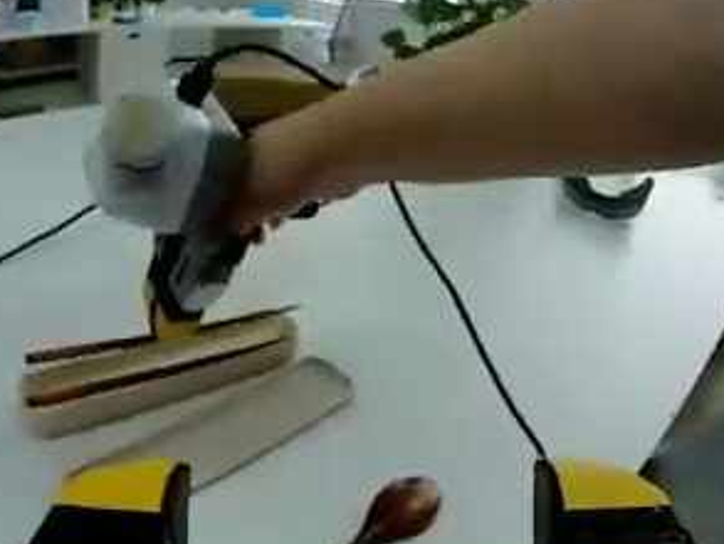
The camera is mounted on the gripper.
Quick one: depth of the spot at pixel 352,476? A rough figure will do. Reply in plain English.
344 mm or so.
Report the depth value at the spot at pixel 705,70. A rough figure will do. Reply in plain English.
The depth is 147 mm.
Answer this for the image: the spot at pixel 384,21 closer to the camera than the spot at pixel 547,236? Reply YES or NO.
NO
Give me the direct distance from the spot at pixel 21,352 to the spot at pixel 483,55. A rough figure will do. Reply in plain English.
Somewhere around 425 mm.
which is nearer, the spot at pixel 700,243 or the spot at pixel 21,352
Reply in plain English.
The spot at pixel 21,352 is closest.
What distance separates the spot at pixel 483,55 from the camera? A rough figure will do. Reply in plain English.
The camera is 199 mm from the spot at pixel 483,55.
